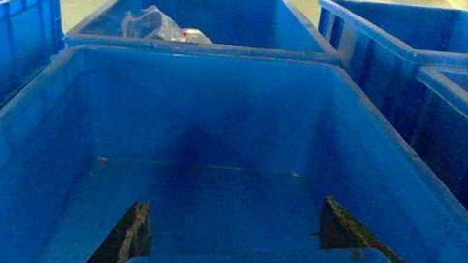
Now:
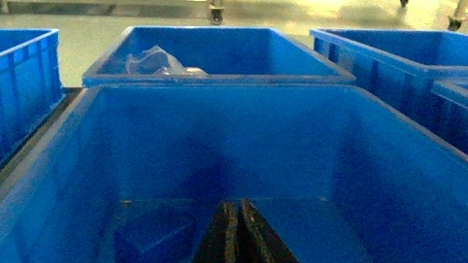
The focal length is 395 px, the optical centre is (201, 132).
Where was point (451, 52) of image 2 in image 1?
[465, 35]
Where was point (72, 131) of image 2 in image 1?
[35, 92]
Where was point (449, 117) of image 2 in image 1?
[427, 106]
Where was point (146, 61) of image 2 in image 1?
[143, 20]
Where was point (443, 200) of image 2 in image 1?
[383, 192]
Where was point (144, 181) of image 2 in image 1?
[120, 142]
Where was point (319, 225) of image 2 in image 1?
[284, 200]
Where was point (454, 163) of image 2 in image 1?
[397, 157]
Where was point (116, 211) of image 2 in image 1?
[91, 168]
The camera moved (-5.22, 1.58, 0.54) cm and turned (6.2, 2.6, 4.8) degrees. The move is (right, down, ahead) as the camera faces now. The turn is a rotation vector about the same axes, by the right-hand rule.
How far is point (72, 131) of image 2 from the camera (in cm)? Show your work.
Same point in image 1: (35, 92)
Lens distortion: small
With the camera's turn undone = (35, 92) rotated by (-6.2, -2.6, -4.8) degrees = (13, 149)
Disparity in x = 13 − 72 = -59 px
Pixels from centre = 13 − 201 = -188 px
Depth = (focal length × move right − pixels from centre × move ahead) ÷ disparity = (395 × (-5.22) − (-188) × 0.54) ÷ (-59) = (-2061.9 − (-101.52)) ÷ (-59) = -1960.38 ÷ (-59) = 33.2 cm
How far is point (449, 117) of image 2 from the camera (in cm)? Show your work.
Same point in image 1: (427, 106)
Lens distortion: small
With the camera's turn undone = (427, 106) rotated by (-6.2, -2.6, -4.8) degrees = (402, 131)
Disparity in x = 402 − 449 = -47 px
Pixels from centre = 402 − 201 = 201 px
Depth = (focal length × move right − pixels from centre × move ahead) ÷ disparity = (395 × (-5.22) − 201 × 0.54) ÷ (-47) = (-2061.9 − 108.54) ÷ (-47) = -2170.44 ÷ (-47) = 46.2 cm
